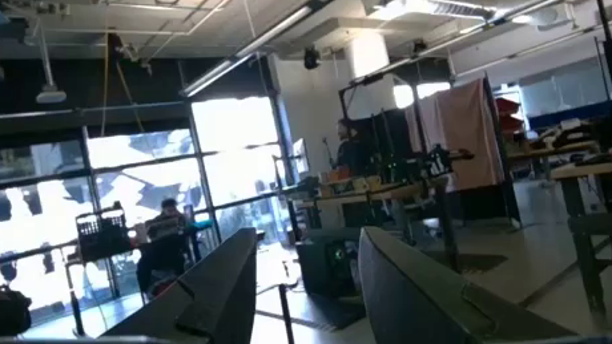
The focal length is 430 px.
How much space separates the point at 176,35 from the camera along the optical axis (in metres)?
4.54

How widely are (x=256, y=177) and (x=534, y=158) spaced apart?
3.57 m

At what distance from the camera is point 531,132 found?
5.81 m

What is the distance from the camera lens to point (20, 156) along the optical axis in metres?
4.30

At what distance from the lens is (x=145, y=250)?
4.48 m

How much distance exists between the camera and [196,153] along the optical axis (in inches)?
205.74

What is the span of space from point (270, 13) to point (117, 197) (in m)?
2.65

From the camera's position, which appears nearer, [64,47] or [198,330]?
[198,330]

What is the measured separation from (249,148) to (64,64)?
2332 mm

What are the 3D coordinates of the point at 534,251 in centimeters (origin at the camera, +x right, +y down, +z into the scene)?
(200.1, 70.5, 393.4)

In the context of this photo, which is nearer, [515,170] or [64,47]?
[64,47]

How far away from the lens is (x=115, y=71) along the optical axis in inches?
193.07

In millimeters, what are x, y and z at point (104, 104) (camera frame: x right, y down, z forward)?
(-2302, -775, 4792)

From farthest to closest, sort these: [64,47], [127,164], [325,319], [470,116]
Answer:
[470,116] > [127,164] > [64,47] > [325,319]

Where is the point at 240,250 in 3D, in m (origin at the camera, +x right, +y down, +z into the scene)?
(-0.014, 0.016, 0.090)

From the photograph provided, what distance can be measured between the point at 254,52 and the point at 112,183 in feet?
7.24

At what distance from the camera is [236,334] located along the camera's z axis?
75mm

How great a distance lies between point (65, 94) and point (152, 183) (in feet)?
4.42

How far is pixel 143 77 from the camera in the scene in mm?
5077

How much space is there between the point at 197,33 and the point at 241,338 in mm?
4986

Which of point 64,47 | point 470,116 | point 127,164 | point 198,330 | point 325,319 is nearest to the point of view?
point 198,330

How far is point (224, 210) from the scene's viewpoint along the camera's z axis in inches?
208.28
